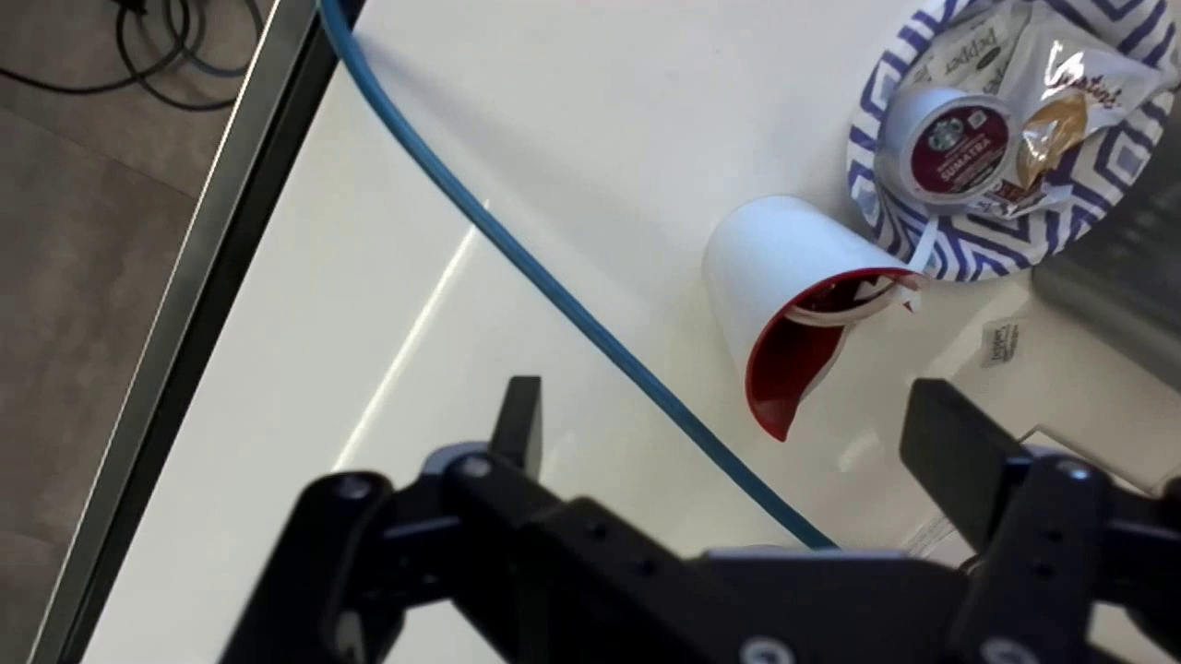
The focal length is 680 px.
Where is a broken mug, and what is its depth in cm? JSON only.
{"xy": [771, 249], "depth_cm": 29.2}
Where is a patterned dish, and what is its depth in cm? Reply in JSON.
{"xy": [1103, 185], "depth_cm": 31.6}
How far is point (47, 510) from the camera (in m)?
1.444
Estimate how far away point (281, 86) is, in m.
0.311
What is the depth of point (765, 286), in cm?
27.4
